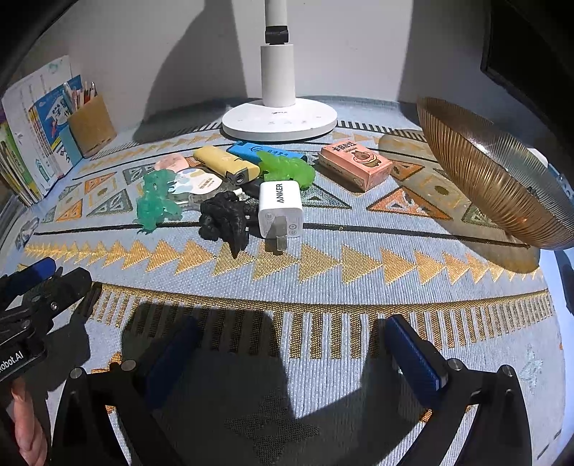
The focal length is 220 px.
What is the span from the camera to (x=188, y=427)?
7.7 centimetres

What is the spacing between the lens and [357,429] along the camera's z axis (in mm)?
78

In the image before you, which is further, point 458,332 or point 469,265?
point 469,265

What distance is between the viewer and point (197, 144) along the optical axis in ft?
0.784

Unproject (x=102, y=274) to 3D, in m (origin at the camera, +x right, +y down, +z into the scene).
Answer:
(-0.150, 0.017, 0.130)

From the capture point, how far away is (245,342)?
107mm

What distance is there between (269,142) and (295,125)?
3.6cm

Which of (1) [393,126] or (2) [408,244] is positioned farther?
(1) [393,126]

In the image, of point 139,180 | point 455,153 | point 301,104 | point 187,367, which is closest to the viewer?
point 187,367

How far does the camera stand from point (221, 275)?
0.131 meters

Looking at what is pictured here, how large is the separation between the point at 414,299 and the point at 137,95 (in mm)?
550

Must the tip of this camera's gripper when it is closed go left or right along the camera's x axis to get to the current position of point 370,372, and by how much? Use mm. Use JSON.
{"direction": "right", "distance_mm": 40}

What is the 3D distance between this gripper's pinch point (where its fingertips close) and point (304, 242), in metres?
0.047

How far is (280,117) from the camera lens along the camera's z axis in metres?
0.240

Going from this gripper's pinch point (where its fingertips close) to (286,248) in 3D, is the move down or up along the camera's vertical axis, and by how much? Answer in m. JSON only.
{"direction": "up", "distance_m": 0.040}

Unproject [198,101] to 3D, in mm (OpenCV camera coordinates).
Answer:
(-171, -289, 320)

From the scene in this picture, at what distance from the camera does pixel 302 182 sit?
0.520ft

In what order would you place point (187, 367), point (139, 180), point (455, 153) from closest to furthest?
point (187, 367) < point (455, 153) < point (139, 180)

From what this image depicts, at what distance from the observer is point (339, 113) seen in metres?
0.292

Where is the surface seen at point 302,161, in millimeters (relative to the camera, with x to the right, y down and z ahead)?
(11, -71, 160)

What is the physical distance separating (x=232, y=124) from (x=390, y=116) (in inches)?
10.36

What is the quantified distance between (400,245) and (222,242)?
12.4cm

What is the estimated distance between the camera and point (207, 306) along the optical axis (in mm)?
119

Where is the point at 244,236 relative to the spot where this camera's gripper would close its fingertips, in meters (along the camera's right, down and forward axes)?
(-0.029, -0.047, 0.005)

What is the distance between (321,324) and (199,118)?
1.209 feet

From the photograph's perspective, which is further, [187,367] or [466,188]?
[466,188]

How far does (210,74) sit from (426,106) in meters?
0.350
